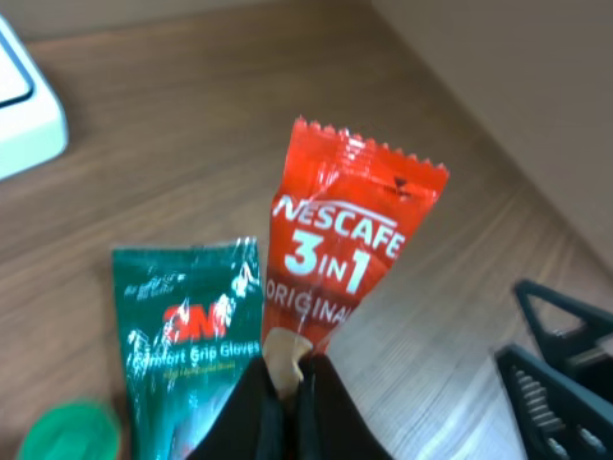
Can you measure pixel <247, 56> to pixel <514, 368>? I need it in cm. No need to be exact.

52

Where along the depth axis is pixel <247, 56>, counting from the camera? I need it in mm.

592

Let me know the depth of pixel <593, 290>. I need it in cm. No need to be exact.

70

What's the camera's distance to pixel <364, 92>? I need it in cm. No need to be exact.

68

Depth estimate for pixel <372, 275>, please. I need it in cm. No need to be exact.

8

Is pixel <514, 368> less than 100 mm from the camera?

No

